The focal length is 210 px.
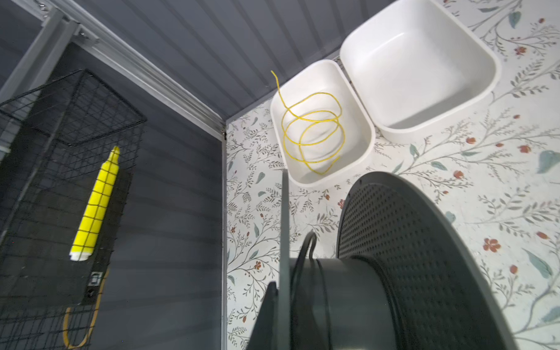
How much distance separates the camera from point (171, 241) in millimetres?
442

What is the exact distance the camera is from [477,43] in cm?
28.0

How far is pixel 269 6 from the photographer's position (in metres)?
0.435

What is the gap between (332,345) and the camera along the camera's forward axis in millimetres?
90

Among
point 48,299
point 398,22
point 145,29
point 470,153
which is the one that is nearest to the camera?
point 48,299

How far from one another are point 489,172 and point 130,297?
580 millimetres

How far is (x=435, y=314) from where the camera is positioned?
8.0 centimetres

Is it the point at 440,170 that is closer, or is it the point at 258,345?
the point at 258,345

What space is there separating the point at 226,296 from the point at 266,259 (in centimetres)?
12.9

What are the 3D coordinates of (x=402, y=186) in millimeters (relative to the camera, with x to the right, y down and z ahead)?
(65, 6, 109)

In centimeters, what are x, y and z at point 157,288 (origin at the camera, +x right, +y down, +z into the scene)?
(-22.9, 19.7, 39.1)

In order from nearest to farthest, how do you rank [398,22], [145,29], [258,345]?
1. [258,345]
2. [398,22]
3. [145,29]

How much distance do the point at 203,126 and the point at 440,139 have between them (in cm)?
59.0

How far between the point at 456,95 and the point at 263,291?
46.2cm

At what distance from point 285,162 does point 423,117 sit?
0.246m

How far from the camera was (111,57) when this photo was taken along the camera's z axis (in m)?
0.448

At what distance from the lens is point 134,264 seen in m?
0.373

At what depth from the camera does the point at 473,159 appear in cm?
29.5

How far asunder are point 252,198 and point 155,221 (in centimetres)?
20.3

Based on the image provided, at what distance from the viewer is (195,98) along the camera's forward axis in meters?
0.607

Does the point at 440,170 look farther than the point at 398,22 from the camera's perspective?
No

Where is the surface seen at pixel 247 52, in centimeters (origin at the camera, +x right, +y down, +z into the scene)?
(-7.9, -28.2, 51.2)

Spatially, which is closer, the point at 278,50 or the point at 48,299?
the point at 48,299
